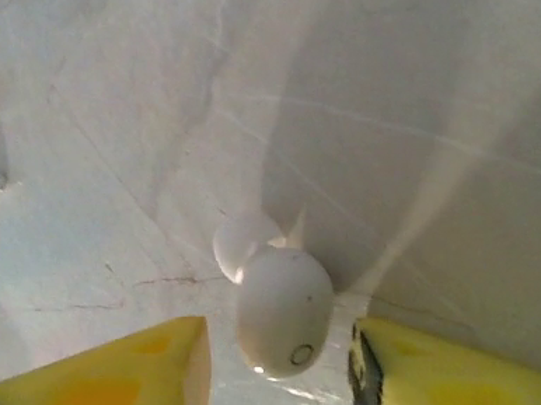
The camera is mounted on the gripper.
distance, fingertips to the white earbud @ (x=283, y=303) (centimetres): 1.2
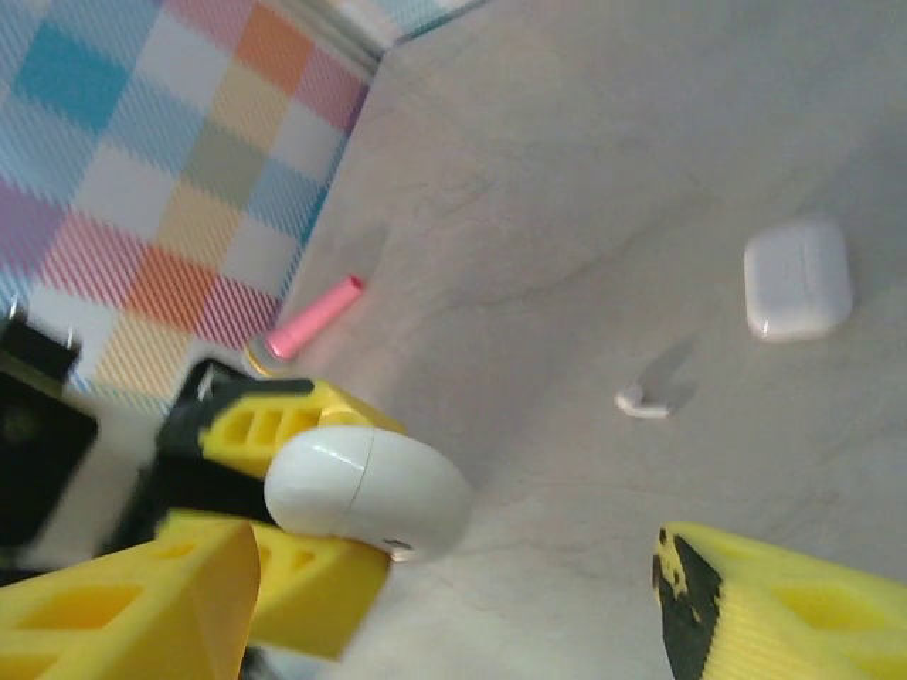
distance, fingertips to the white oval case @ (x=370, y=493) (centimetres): 3.0
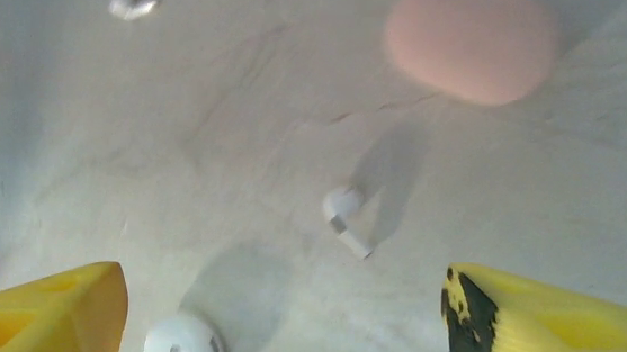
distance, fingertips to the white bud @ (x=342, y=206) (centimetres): 11.0
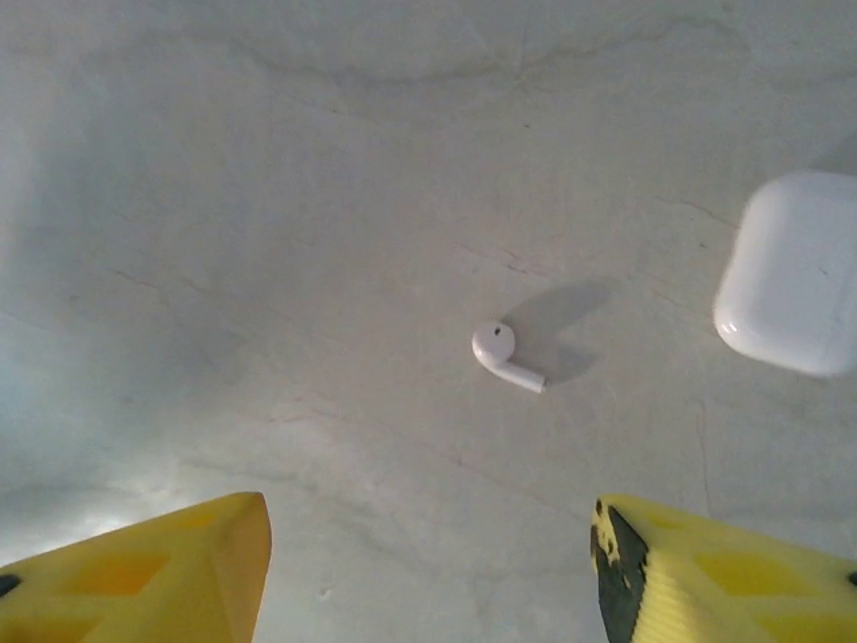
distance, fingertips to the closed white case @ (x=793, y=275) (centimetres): 13.5
